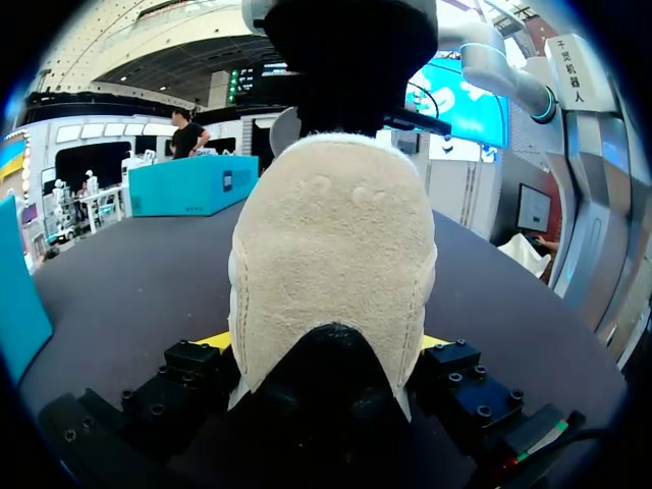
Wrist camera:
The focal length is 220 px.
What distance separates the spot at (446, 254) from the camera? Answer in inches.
12.3 in
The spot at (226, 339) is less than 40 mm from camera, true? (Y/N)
N
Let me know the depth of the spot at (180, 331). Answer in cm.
13.1 cm
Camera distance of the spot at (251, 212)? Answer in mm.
61 mm
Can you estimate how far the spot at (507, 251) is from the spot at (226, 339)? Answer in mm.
1638 mm
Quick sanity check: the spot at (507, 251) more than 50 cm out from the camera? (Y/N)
Y
